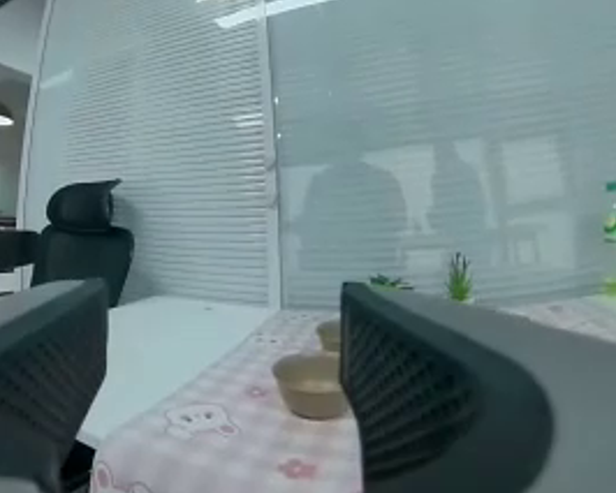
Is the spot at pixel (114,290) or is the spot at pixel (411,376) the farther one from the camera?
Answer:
the spot at pixel (114,290)
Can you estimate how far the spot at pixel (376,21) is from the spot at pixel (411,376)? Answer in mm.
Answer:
971 mm
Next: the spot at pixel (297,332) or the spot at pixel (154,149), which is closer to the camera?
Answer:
the spot at pixel (297,332)
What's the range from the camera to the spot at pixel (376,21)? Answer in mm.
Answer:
815 mm
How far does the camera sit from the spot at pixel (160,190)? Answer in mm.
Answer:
995 mm
